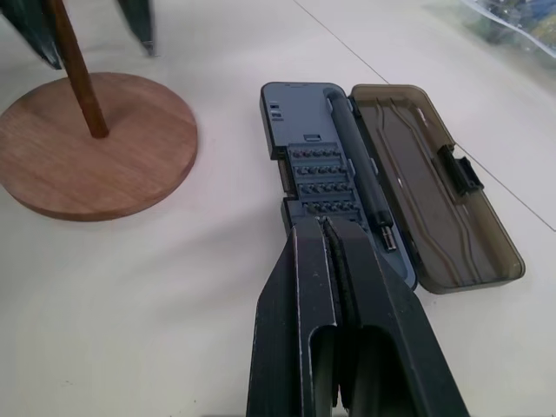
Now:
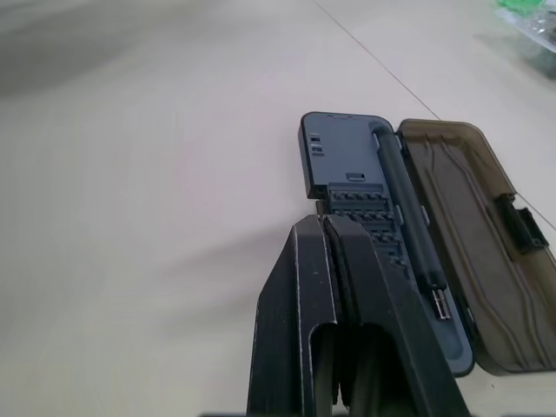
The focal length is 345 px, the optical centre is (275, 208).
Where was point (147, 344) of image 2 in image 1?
[134, 290]
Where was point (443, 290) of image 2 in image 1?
[390, 227]
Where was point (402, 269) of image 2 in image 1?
[356, 212]
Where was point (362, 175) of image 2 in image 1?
[318, 136]
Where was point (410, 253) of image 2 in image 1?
[362, 198]
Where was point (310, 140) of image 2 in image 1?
[270, 107]
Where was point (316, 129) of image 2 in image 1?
[275, 97]
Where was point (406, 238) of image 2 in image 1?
[358, 186]
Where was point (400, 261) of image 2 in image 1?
[353, 206]
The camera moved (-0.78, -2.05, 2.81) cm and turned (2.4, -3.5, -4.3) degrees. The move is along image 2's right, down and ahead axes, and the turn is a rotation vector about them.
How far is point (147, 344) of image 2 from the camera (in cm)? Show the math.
Same point in image 1: (134, 290)
Lens distortion: small
With the camera's turn undone = (134, 290) rotated by (-2.4, 3.5, 4.3) degrees = (151, 293)
Disparity in y = 293 - 344 = -51 px
Pixels from centre = 293 - 208 = 85 px
Depth = (focal length × move down - pixels from centre × move ahead) / disparity = (345 × (-2.05) - 85 × 2.81) / (-51) = (-707.25 - 238.85) / (-51) = -946.1 / (-51) = 18.6 cm
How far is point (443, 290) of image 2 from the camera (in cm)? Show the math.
Same point in image 1: (390, 227)
Lens distortion: small
With the camera's turn undone = (390, 227) rotated by (-2.4, 3.5, 4.3) degrees = (412, 252)
Disparity in y = 252 - 290 = -38 px
Pixels from centre = 252 - 208 = 44 px
Depth = (focal length × move down - pixels from centre × move ahead) / disparity = (345 × (-2.05) - 44 × 2.81) / (-38) = (-707.25 - 123.64) / (-38) = -830.89 / (-38) = 21.9 cm
